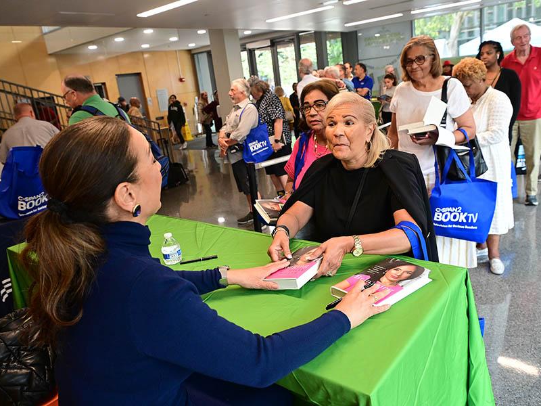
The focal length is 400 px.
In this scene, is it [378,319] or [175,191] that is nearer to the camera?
[378,319]

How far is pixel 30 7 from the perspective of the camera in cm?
554

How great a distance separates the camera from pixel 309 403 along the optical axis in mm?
1295

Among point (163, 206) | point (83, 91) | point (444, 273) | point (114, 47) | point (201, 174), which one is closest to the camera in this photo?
point (444, 273)

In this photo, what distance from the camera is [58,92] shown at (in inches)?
487

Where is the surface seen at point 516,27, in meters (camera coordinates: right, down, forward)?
(2.37, -1.69, 3.80)

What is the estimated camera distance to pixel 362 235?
1.63m

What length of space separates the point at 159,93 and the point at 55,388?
48.1 ft

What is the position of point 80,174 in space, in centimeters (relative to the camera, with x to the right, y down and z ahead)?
(-43, -6, 91)

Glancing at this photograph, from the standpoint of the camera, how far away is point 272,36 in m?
14.4

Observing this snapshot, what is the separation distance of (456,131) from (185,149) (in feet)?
36.0

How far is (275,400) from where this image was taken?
119 cm

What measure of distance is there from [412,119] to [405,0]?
25.0ft

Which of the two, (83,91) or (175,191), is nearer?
(83,91)

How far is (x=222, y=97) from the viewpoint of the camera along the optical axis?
1001 centimetres

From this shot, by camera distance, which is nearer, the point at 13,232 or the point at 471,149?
the point at 471,149

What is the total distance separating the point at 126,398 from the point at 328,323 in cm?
50

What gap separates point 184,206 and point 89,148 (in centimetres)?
506

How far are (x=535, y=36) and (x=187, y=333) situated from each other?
501 inches

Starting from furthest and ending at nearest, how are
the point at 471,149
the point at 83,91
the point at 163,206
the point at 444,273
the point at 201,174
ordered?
1. the point at 201,174
2. the point at 163,206
3. the point at 83,91
4. the point at 471,149
5. the point at 444,273

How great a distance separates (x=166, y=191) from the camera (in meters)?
6.98

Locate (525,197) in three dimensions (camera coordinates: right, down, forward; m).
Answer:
(2.74, -0.06, 4.23)

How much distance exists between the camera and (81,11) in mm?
6132
